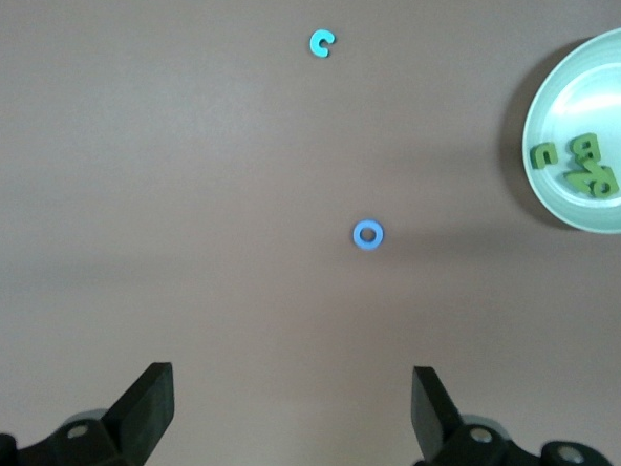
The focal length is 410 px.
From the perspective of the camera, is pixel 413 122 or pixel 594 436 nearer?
pixel 413 122

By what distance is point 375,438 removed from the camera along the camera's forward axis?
51.7cm

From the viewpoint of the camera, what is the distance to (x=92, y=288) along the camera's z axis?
1.606ft

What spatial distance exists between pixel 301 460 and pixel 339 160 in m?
0.391

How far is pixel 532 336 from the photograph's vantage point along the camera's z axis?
1.549ft

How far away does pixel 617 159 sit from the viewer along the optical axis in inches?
16.40

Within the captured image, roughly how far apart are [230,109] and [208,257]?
167 millimetres

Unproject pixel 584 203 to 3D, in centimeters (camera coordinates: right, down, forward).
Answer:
(29.5, -3.2, 42.7)

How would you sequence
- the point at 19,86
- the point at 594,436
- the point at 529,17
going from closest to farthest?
the point at 529,17 → the point at 19,86 → the point at 594,436

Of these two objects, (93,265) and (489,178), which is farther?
(93,265)

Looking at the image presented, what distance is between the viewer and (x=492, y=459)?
95 mm

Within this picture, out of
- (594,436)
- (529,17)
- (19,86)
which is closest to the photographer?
(529,17)

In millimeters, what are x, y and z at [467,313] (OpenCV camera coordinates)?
(183, 94, 470)

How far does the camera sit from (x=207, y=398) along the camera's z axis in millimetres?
517

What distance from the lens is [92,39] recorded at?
0.422 meters

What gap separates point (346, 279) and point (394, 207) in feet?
0.326

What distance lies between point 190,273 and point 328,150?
214 mm

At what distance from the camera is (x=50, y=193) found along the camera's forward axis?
1.523ft

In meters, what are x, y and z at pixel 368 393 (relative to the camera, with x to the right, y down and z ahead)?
(0.072, 0.199, 0.502)

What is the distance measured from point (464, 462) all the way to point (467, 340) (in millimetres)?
421

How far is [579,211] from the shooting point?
1.391 ft

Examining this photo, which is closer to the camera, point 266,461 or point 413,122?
point 413,122

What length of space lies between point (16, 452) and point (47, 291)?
18.14 inches
